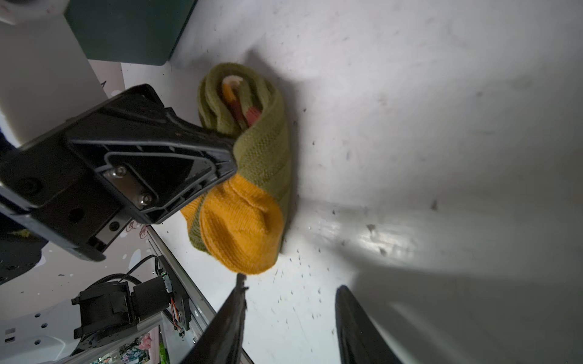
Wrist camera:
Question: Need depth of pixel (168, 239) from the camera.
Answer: 0.421 m

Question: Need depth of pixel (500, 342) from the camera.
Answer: 0.062 m

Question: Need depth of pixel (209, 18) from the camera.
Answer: 0.150 m

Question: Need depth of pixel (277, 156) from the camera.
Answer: 0.096 m

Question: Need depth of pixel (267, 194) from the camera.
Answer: 0.098 m

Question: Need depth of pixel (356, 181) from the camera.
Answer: 0.087 m

